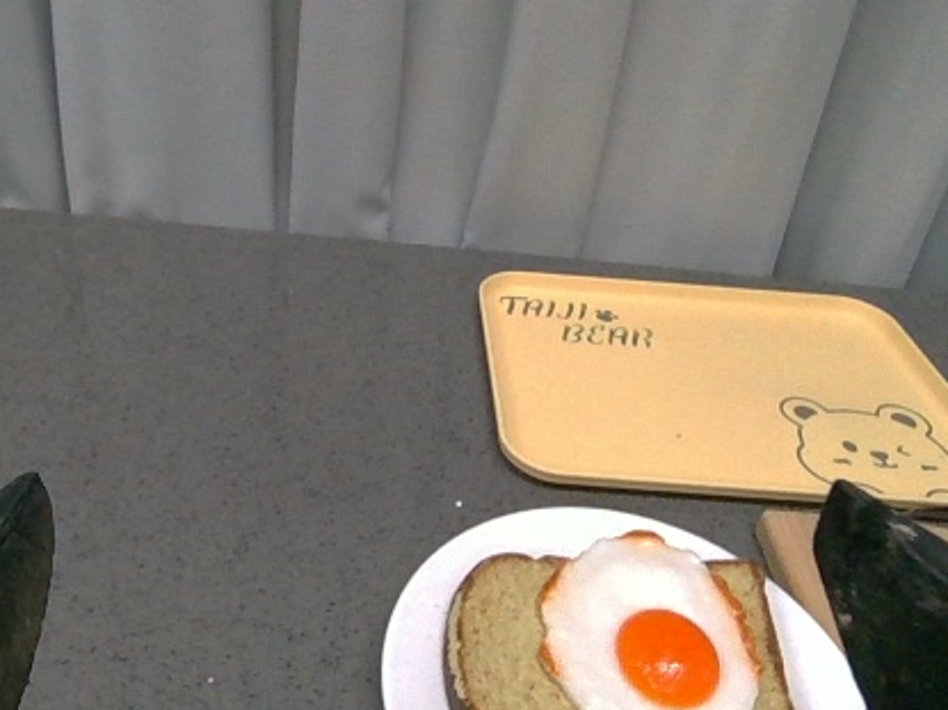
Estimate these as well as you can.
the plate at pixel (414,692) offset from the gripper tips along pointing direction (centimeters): 17
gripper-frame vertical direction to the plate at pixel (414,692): down
